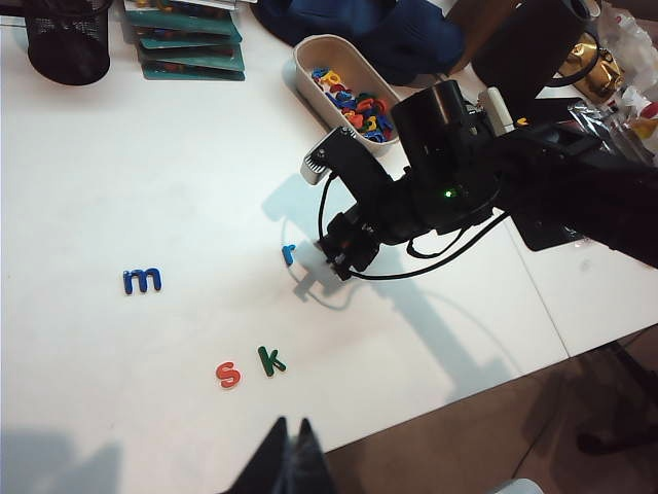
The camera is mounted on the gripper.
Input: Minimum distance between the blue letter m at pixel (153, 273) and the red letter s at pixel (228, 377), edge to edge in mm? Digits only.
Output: 99
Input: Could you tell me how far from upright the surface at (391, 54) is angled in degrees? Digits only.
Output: 7
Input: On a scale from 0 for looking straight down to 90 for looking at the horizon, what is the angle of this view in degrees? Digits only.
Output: 34
